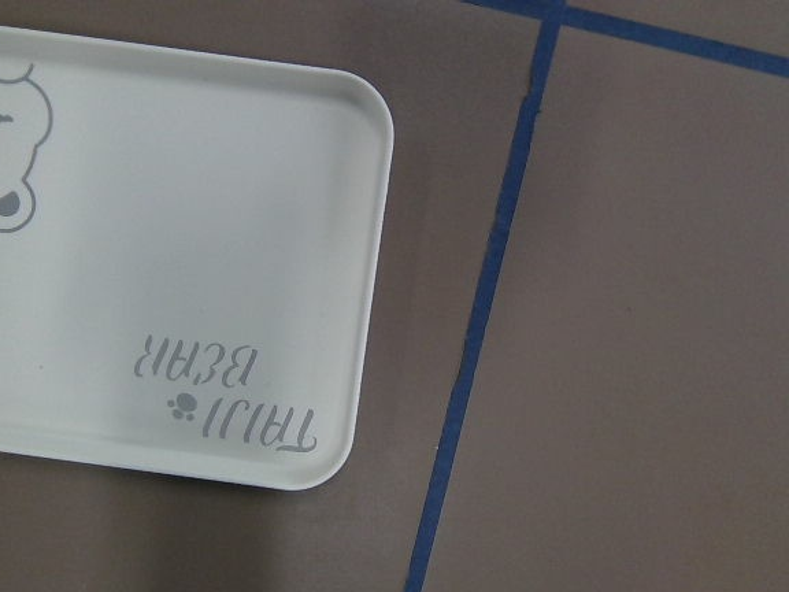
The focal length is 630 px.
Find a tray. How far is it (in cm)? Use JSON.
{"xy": [148, 222], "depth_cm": 34.5}
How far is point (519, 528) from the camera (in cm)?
35.8
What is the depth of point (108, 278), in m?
0.35
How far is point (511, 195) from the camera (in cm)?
34.3
